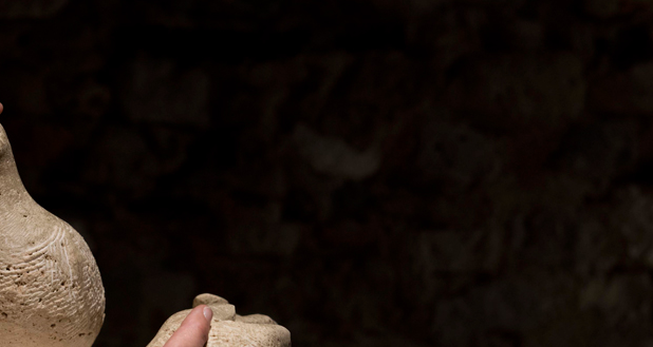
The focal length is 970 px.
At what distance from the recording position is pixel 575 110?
2.32m

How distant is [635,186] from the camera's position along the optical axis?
7.60ft

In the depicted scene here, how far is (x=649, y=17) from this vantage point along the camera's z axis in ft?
7.65

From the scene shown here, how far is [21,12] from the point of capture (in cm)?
219

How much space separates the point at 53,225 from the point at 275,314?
51.5 inches

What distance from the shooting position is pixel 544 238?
7.52 feet

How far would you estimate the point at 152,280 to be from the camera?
2200 millimetres

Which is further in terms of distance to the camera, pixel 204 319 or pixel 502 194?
pixel 502 194

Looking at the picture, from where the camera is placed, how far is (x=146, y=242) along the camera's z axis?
2.22m

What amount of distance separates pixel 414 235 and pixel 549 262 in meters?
0.31

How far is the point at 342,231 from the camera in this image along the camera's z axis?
7.42ft

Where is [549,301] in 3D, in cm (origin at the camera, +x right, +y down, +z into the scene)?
(51, 29, 228)

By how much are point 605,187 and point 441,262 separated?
0.42 metres

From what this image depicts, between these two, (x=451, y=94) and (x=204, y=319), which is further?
(x=451, y=94)

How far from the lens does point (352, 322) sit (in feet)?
7.37

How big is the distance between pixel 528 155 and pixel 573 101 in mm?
159

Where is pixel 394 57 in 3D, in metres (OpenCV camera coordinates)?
(0.15, -0.27, 2.28)

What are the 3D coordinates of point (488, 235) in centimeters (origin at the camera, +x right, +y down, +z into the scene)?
(37, 15, 228)

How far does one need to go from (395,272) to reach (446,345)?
0.21 m

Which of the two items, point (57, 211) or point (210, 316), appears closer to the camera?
point (210, 316)

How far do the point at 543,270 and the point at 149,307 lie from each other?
2.99ft
